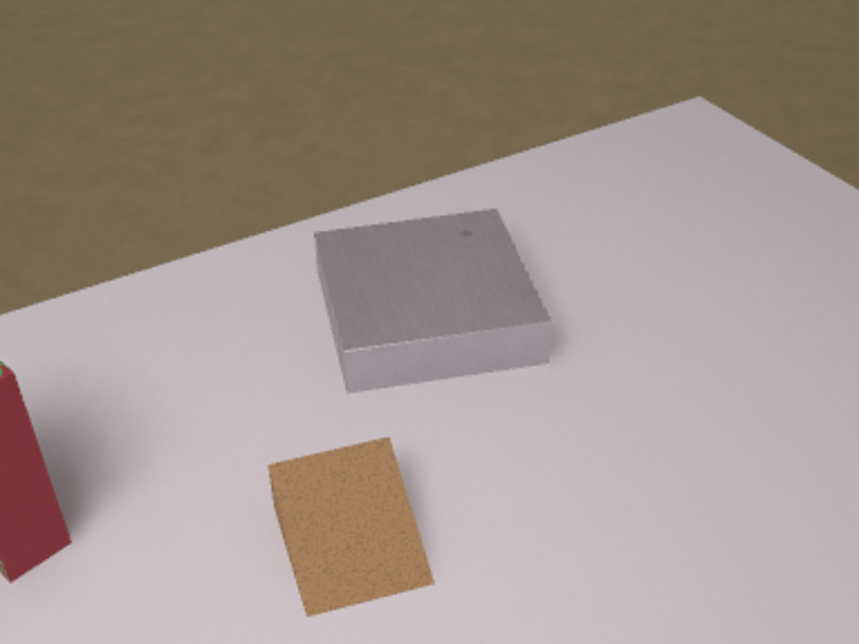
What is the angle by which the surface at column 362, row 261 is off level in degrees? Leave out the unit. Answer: 0
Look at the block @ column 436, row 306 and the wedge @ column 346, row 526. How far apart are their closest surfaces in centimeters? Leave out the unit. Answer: 5.2
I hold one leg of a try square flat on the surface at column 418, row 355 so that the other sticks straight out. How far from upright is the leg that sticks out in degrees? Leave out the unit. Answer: 90
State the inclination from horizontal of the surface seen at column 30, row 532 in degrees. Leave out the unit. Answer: 90
